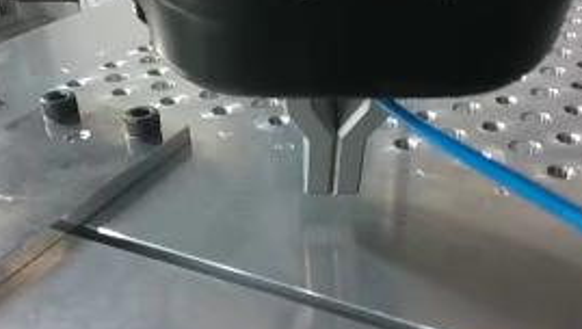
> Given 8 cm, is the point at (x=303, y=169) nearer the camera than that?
No.
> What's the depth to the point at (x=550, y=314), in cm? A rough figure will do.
12 cm.
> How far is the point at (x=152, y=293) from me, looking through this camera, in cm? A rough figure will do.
13 cm.
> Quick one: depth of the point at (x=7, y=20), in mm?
1959 mm.
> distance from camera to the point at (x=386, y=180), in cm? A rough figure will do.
17 cm.
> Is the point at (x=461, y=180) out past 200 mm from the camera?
No.
